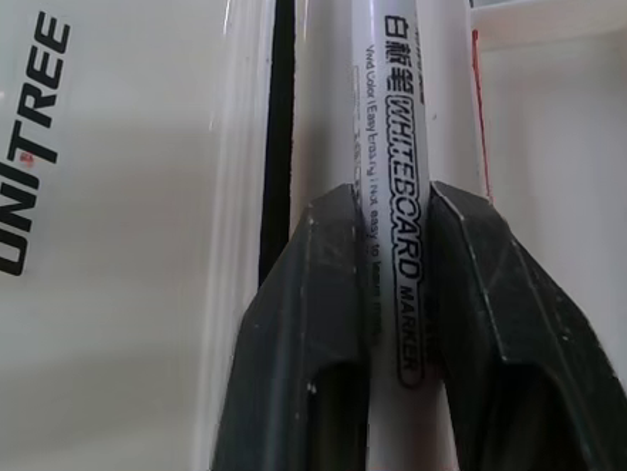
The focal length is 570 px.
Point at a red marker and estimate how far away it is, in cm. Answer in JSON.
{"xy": [407, 423], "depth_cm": 8.0}
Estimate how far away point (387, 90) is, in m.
0.098
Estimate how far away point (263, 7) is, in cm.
14.8
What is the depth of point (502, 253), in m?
0.075
